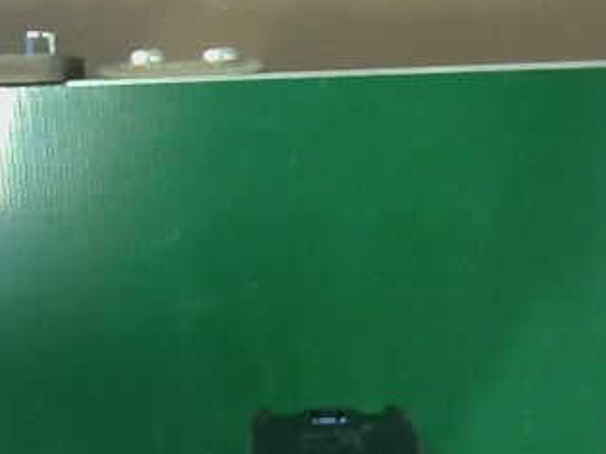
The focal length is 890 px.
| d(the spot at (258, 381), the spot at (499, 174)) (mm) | 63 |
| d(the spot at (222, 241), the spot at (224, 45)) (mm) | 84 |
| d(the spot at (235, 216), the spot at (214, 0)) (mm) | 87 |
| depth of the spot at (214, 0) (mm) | 239 |
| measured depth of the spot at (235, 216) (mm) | 175 |
